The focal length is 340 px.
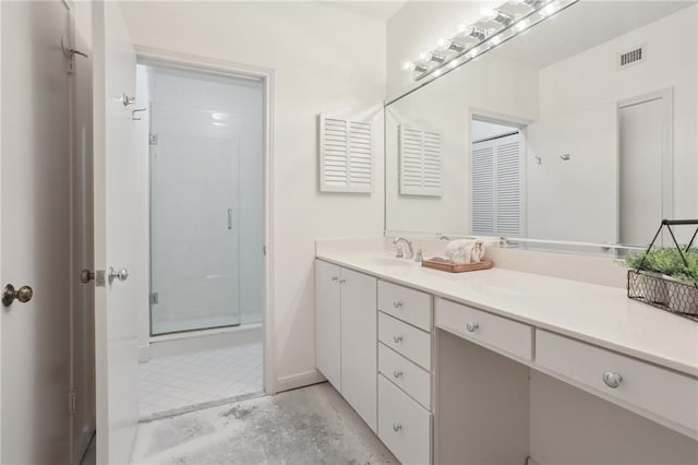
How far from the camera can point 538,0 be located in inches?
55.6

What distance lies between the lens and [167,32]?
1.85 meters

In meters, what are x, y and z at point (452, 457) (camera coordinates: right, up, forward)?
(0.36, -0.79, 1.21)

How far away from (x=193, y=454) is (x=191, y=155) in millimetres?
2368

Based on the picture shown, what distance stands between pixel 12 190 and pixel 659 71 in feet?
6.47

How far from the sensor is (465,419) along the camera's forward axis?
48.4 inches

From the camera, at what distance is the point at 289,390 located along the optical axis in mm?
2146

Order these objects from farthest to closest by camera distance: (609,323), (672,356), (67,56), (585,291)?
1. (67,56)
2. (585,291)
3. (609,323)
4. (672,356)

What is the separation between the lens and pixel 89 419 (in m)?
1.64

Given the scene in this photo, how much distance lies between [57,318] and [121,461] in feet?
2.02

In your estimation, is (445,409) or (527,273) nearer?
(445,409)

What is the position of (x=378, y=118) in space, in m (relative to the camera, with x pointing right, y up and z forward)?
(0.21, 0.80, 2.42)

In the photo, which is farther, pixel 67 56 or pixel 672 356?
pixel 67 56

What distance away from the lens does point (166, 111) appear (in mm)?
2947

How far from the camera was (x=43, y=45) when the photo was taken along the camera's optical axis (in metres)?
1.17

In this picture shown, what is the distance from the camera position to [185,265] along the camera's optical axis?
3084 mm

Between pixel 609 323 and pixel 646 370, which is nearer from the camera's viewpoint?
pixel 646 370

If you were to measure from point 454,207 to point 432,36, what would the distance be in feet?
3.42

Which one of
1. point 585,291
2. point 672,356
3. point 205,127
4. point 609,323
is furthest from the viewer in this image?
point 205,127

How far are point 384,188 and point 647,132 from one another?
152cm

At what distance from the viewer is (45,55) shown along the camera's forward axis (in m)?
1.19

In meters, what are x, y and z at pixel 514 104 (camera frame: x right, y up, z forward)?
(0.75, 0.58, 1.56)

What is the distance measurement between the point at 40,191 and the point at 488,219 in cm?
182
